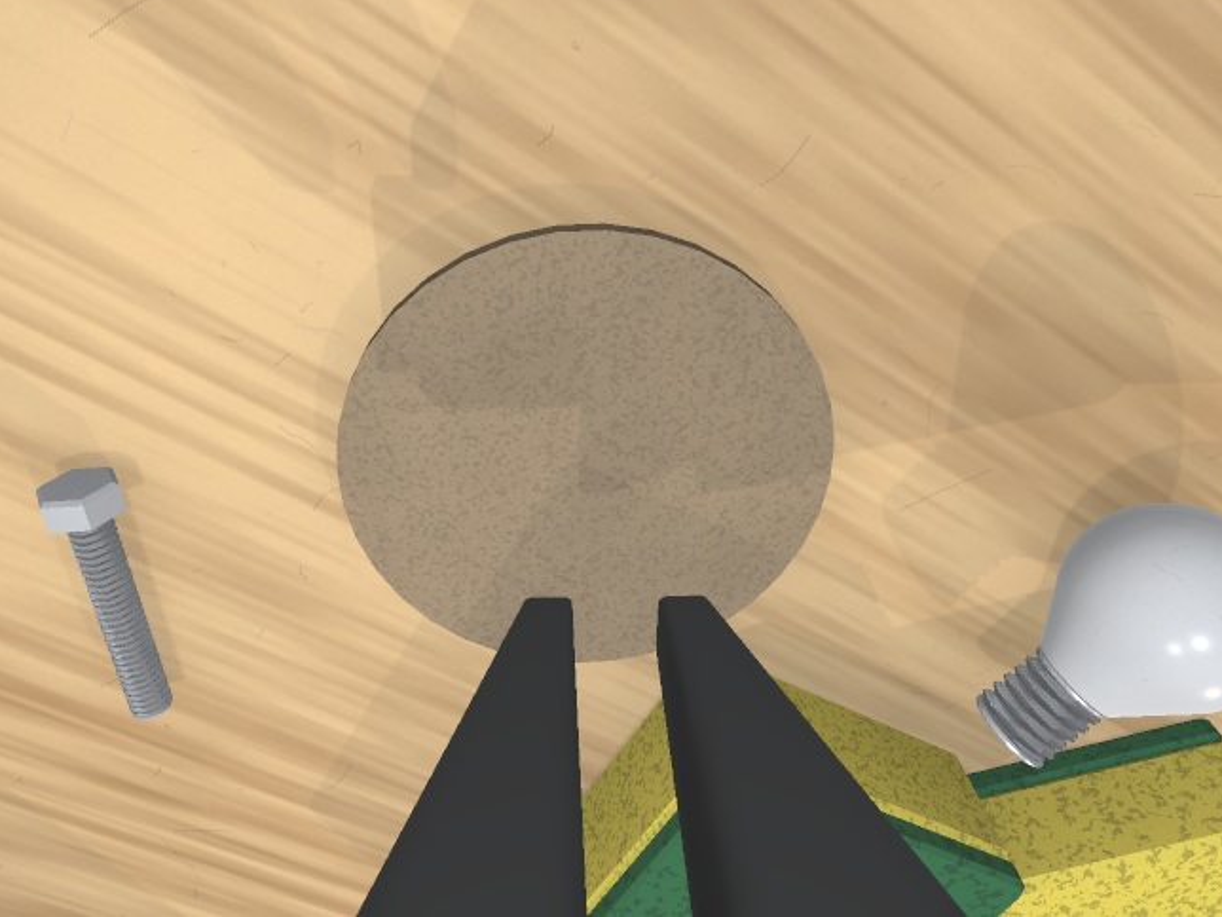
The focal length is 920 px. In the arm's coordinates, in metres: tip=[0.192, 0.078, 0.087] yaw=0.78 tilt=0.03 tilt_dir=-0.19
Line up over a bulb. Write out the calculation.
Bulb: at (1141, 629)
Where the gripper would land: (599, 503)
Error right in the image ≈ 0.091 m
Error up in the image ≈ -0.010 m
Image right, in the arm's axes = (cos(yaw), sin(yaw)) = (cos(0.78), sin(0.78)) = (0.711, 0.703)
Image up, in the arm's axes = (-sin(yaw), cos(yaw)) = (-0.703, 0.711)
Move = error right × image right + error up × image up = 0.091 × (0.711, 0.703) + (-0.010) × (-0.703, 0.711) = (0.072, 0.057) m
Target = tip + move = (0.192, 0.078) + (0.072, 0.057) = (0.264, 0.135) m
Distance to move = √(0.072² + 0.057²) = 0.092 m
Lined up to begin with (within 0.02 m)? 0.092 ≥ 0.02, so no
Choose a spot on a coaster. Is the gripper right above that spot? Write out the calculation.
Coaster: at (583, 435)
Where the gripper would land: (599, 503)
Error right in the image ≈ -0.003 m
Error up in the image ≈ 0.014 m
Image right, in the arm's axes = (cos(yaw), sin(yaw)) = (cos(0.78), sin(0.78)) = (0.711, 0.703)
Image up, in the arm's axes = (-sin(yaw), cos(yaw)) = (-0.703, 0.711)
Move = error right × image right + error up × image up = -0.003 × (0.711, 0.703) + 0.014 × (-0.703, 0.711) = (-0.012, 0.008) m
Target = tip + move = (0.192, 0.078) + (-0.012, 0.008) = (0.180, 0.086) m
Distance to move = √((-0.012)² + 0.008²) = 0.014 m
Lined up (within 0.02 m)? 0.014 < 0.02, so yes
